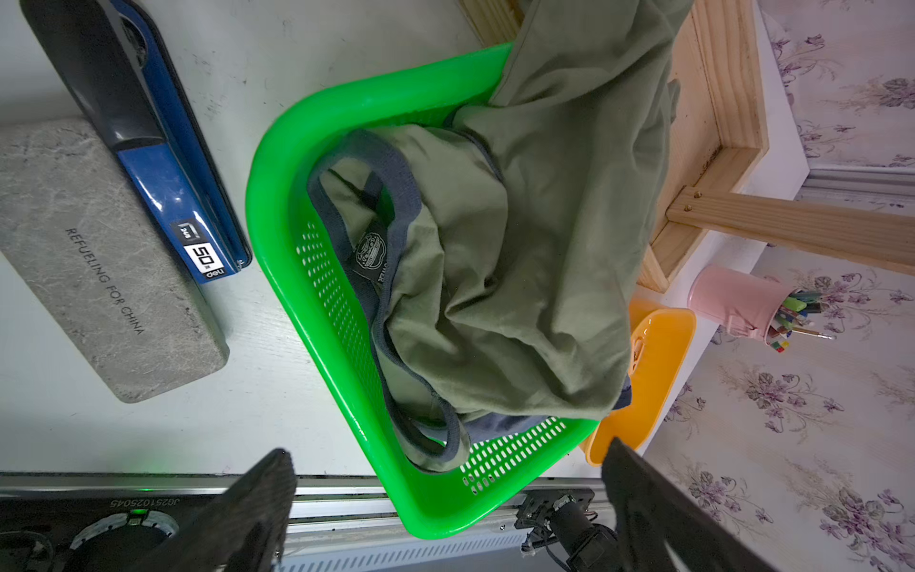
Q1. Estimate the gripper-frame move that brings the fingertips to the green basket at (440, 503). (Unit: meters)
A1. 0.012 meters to the left, 0.235 meters down, 0.127 meters forward

